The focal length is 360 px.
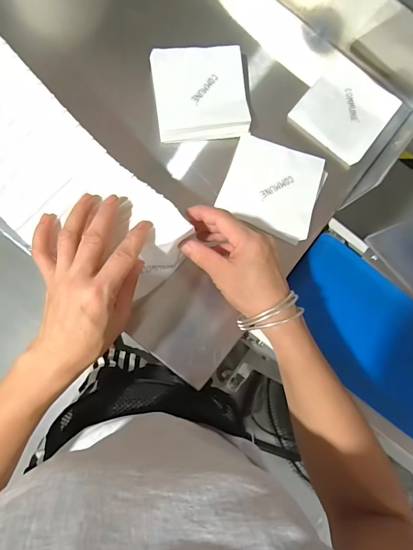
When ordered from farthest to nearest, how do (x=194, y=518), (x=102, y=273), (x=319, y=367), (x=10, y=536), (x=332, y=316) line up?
(x=332, y=316), (x=319, y=367), (x=102, y=273), (x=194, y=518), (x=10, y=536)

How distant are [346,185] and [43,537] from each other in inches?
19.36

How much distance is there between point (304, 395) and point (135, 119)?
0.41 m

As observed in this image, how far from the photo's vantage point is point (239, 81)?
47.4 cm

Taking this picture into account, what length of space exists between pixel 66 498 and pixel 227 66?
0.50 metres

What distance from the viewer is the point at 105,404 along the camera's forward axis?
0.42 m

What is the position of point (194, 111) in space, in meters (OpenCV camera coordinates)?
(-0.016, -0.214, 0.464)

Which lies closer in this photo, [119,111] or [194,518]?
[194,518]

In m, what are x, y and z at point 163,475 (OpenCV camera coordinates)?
(-0.028, 0.130, 0.230)

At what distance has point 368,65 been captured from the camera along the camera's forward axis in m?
0.51

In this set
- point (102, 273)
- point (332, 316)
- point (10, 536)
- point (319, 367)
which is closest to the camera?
point (10, 536)

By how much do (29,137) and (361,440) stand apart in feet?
1.37

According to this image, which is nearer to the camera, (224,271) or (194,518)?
(194,518)

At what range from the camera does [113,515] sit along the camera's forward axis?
0.20 m

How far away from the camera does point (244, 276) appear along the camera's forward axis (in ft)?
1.08

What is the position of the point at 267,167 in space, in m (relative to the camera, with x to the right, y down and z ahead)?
(0.080, -0.142, 0.467)

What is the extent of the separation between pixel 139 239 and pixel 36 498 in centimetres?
20.1

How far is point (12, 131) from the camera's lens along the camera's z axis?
339 millimetres

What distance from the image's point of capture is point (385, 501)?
297 mm

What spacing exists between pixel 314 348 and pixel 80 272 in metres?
0.22

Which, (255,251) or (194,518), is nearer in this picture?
(194,518)

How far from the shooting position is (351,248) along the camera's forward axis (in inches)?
19.39

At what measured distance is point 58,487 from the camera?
0.21m
